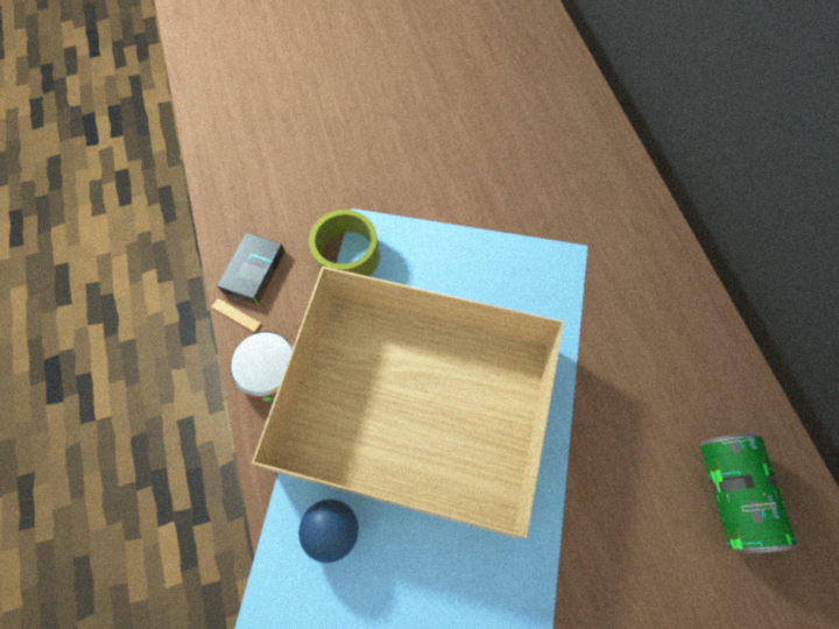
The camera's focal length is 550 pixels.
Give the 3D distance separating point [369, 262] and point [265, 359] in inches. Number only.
7.3
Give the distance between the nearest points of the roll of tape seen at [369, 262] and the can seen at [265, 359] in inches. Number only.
4.1
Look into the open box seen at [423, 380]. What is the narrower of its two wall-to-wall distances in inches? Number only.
9.4
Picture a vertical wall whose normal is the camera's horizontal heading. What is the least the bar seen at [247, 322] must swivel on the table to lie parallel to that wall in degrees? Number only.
30
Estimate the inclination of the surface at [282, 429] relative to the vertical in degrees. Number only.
1
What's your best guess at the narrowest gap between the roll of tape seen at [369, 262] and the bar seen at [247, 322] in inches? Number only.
4.2
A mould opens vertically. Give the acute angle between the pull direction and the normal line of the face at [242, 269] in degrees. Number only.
0
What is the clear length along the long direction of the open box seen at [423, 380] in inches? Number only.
11.6
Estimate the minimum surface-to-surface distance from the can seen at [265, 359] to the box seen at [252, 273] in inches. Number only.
2.1
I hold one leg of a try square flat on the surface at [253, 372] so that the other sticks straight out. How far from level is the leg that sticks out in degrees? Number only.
90
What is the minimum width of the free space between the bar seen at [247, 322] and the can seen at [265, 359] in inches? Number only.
0.6
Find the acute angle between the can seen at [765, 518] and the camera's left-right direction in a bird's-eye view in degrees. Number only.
84
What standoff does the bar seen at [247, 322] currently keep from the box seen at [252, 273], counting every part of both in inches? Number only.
0.4
